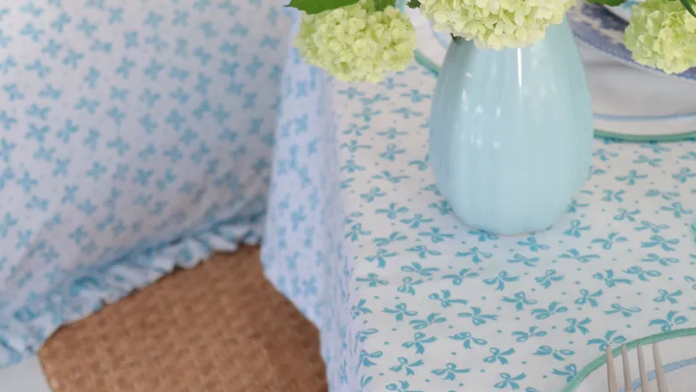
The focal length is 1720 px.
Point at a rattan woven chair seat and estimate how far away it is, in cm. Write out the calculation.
Location: (192, 360)
Edges: (45, 373), (315, 346)
Span in the image = √((315 − 45)² + (373 − 346)²) = 271 px
Actual span ≈ 19.2 cm
Distance = focal length × actual span ÷ span in the image = 1720 × 19.2 ÷ 271 = 121.9 cm
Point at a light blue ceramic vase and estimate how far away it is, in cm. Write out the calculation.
Location: (511, 132)
Edges: (497, 231), (549, 27)
Span in the image = √((549 − 497)² + (231 − 27)²) = 211 px
Actual span ≈ 11.1 cm
Distance = focal length × actual span ÷ span in the image = 1720 × 11.1 ÷ 211 = 90.5 cm
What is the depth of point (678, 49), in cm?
87.7
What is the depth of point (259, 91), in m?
1.361
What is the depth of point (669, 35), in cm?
87.5
